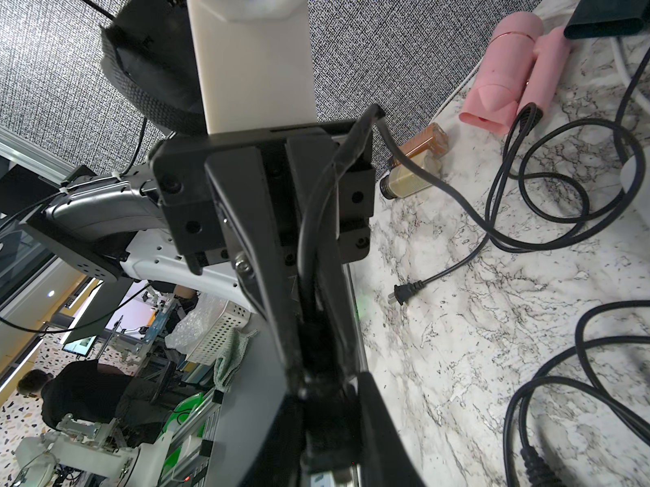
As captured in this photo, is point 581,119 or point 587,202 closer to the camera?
point 587,202

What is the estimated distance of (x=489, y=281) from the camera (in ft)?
1.00

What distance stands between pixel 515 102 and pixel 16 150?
3.180ft

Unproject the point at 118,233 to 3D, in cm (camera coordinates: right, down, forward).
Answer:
(-26.4, -1.2, 35.9)

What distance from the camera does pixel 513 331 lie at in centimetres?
26.2

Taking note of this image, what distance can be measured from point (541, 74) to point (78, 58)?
2.582ft

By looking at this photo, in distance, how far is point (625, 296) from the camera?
20.8 cm

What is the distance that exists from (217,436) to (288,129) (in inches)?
31.40

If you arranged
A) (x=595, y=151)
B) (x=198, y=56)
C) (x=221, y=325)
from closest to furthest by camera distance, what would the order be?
(x=198, y=56) → (x=595, y=151) → (x=221, y=325)

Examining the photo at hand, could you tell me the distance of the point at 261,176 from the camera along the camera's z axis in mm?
97

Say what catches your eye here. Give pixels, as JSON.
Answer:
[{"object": "black cord", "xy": [307, 219]}]

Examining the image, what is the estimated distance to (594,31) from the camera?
30.1cm

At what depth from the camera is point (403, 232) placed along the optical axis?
46.8cm

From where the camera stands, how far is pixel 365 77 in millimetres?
569

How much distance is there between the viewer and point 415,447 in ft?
0.95

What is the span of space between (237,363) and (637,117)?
89.2 centimetres

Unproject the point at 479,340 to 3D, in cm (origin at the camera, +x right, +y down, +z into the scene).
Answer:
(16.4, 9.5, 28.5)
